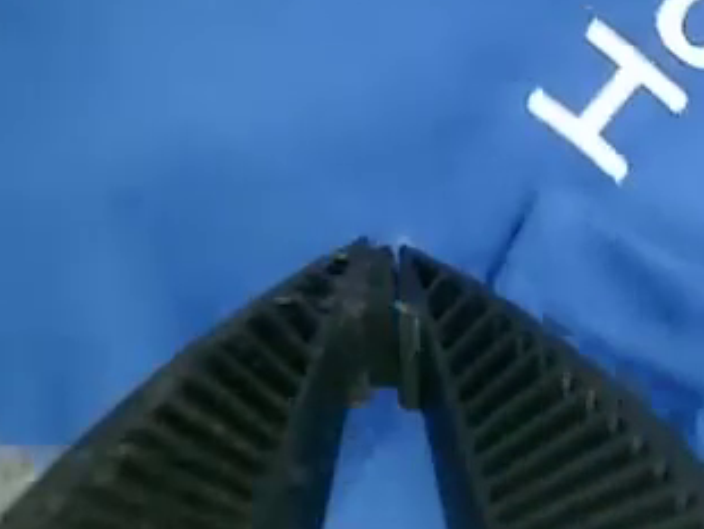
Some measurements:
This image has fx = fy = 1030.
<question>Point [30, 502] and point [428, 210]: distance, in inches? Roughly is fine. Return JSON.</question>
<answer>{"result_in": 4}</answer>
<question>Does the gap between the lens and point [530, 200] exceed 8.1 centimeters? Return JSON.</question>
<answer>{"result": true}</answer>
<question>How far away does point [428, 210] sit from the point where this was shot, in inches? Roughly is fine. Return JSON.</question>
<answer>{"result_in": 7}</answer>
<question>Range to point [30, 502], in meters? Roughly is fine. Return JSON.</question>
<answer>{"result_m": 0.09}</answer>
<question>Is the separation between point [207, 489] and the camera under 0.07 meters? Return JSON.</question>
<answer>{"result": false}</answer>
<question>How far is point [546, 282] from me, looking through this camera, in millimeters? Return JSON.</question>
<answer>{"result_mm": 172}</answer>
